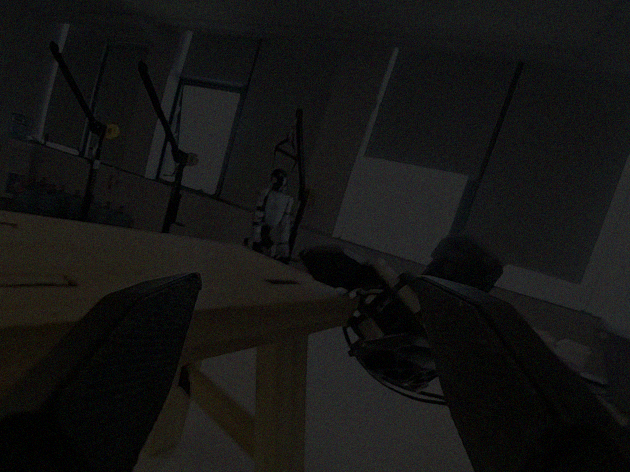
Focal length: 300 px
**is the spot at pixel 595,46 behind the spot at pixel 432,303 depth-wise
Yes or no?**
Yes.

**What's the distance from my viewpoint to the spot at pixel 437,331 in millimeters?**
86

